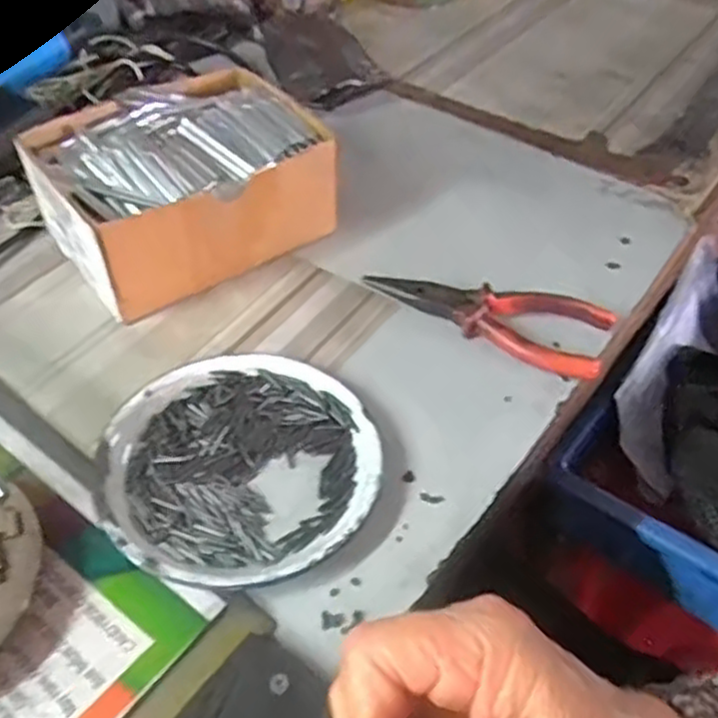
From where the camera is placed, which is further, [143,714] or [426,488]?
[426,488]

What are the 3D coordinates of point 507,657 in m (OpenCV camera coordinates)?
(0.044, 0.088, 0.220)

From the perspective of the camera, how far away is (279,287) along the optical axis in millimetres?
473

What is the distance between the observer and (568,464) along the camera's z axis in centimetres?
49.9

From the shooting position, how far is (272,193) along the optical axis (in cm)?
44.5

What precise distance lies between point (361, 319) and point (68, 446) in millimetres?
178

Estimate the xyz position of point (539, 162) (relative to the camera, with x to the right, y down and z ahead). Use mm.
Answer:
(135, -147, 567)

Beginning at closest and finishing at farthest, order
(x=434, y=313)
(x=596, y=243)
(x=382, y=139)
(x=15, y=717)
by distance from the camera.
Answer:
(x=15, y=717), (x=434, y=313), (x=596, y=243), (x=382, y=139)

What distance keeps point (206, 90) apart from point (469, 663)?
0.42 m

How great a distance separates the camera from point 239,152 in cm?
47.4

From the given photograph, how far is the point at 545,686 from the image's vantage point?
0.725ft

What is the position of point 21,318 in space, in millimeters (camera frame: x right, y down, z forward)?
(-201, -24, 451)

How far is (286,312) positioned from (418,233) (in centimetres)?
15.9

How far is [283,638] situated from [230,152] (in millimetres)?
296

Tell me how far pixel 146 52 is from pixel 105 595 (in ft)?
1.60

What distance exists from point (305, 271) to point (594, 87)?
1.310 ft

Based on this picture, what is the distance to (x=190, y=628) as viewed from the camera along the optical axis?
1.042ft

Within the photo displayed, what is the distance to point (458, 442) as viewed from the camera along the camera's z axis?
40.2cm

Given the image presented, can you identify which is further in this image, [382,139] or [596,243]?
[382,139]

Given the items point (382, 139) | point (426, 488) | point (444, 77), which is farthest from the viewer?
point (444, 77)

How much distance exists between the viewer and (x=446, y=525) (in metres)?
0.36

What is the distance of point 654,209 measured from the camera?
0.55m

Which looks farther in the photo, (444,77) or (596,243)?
(444,77)
